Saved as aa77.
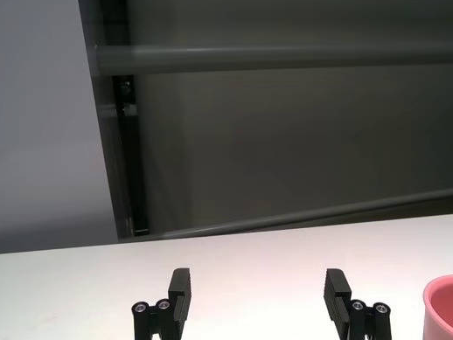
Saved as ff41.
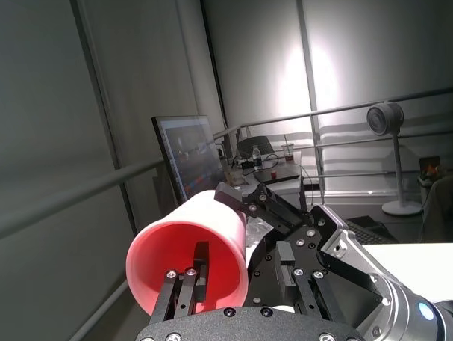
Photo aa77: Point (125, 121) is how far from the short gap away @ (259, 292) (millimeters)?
622 millimeters or so.
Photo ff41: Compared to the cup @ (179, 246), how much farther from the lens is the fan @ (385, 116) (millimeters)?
2072 millimeters, approximately.
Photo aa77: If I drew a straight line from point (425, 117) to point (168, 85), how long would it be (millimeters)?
It comes to 740 millimeters.
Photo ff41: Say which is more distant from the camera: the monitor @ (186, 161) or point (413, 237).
My answer is point (413, 237).
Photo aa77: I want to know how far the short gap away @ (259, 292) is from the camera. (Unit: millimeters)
336 millimeters from the camera.
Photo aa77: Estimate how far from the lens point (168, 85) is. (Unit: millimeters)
It's about 808 millimeters away.
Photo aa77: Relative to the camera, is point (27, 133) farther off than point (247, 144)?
No
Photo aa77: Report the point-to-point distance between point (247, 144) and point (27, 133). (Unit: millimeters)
My estimate is 537 millimeters.
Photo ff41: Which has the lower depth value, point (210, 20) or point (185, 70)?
Point (185, 70) is nearer the lens.
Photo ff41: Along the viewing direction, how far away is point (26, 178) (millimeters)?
862 millimeters from the camera.
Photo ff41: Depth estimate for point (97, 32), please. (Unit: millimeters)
About 1284 millimeters from the camera.
